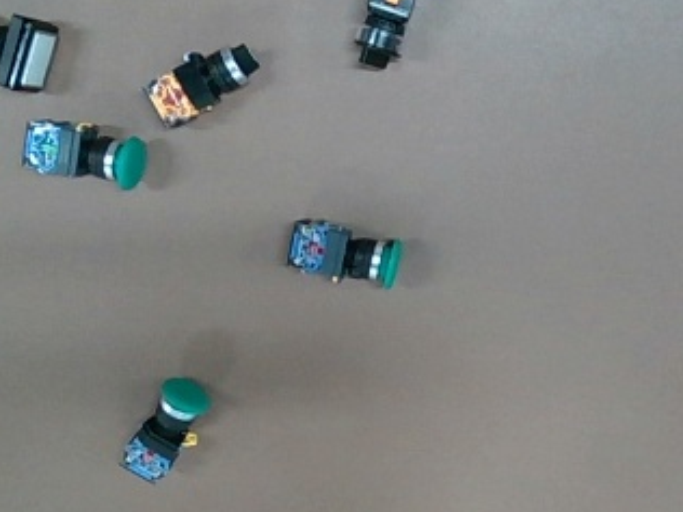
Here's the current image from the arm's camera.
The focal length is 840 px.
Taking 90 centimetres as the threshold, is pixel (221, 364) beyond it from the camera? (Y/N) N
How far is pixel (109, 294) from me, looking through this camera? about 64.9 centimetres
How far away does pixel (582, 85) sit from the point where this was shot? about 58.2 centimetres
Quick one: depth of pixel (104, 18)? about 60.8 centimetres
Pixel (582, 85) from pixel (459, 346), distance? about 21.2 centimetres
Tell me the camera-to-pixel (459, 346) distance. about 62.9 centimetres
